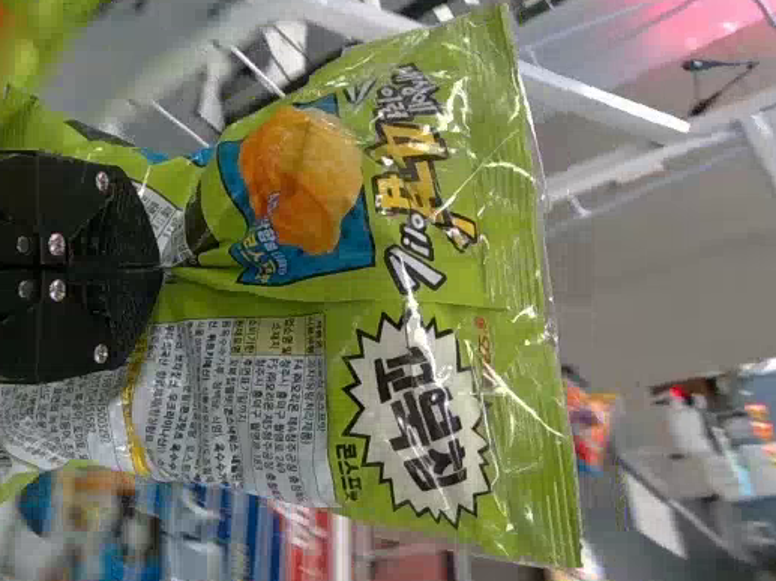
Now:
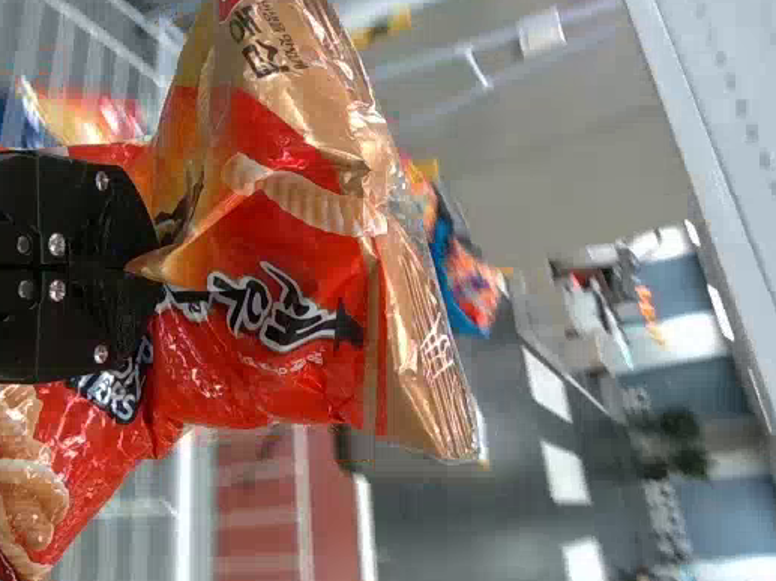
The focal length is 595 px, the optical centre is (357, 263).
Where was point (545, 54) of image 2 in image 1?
[644, 182]
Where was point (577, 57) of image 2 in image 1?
[680, 183]
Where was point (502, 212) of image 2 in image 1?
[604, 338]
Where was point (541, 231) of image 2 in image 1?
[647, 358]
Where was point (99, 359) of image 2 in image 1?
on the gripper
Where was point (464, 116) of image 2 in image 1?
[561, 244]
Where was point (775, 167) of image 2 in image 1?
out of view
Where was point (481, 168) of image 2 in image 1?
[581, 296]
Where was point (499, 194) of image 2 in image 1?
[600, 321]
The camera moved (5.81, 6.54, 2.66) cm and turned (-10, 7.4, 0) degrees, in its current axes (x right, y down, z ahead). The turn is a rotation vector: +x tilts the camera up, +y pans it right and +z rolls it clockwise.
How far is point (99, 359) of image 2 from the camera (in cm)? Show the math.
Same point in image 1: it moves with the camera, so can't triangulate
Estimated depth ≈ 13.8 cm
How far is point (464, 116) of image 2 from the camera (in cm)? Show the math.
Same point in image 1: (561, 244)
Lens distortion: small
Corrected for the turn = (561, 244) rotated by (10, -7.4, 0) degrees = (481, 141)
Shift in y = 141 − 116 = 25 px
Pixels from centre = 141 − 263 = -122 px
Depth = (focal length × move down − pixels from centre × move ahead) / shift = (595 × 6.54 − (-122) × 2.66) / 25 = (3891.3 − (-324.52)) / 25 = 4215.82 / 25 = 168.6 cm
